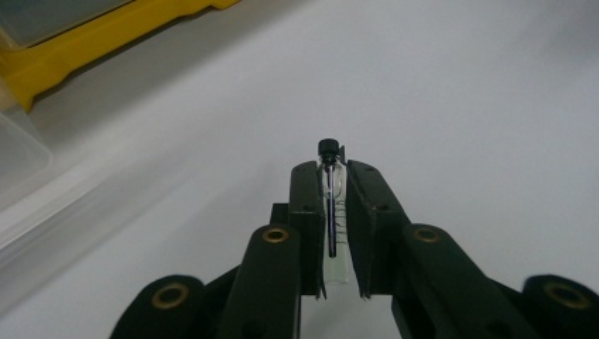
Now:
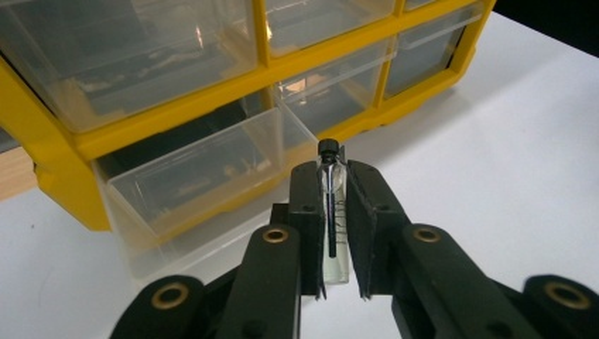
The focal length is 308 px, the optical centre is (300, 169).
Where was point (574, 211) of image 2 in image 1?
[477, 91]
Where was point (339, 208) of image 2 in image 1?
moved
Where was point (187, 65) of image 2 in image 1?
out of view
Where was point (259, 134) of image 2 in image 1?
out of view
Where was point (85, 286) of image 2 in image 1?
out of view
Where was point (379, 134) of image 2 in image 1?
[210, 22]
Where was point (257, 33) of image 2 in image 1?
out of view
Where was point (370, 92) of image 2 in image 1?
out of view
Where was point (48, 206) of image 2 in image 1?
out of view
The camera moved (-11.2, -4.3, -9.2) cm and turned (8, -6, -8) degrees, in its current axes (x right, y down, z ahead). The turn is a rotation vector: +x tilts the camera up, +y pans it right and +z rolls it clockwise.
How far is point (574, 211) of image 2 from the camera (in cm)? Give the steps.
Same point in image 1: (477, 91)
Lens distortion: small
With the camera's turn undone = (477, 91) rotated by (-8, 6, 8) degrees = (525, 160)
Parallax in y = 160 - 211 = -51 px
Pixels from centre = 160 - 169 = -9 px
Depth = (focal length * move down - pixels from centre * move ahead) / parallax = (308 * (-4.3) - (-9) * (-9.2)) / (-51) = (-1324.4 - 82.8) / (-51) = -1407.2 / (-51) = 27.6 cm
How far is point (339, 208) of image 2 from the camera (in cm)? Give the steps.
Same point in image 1: it moved, so can't triangulate
Estimated depth: about 8.9 cm
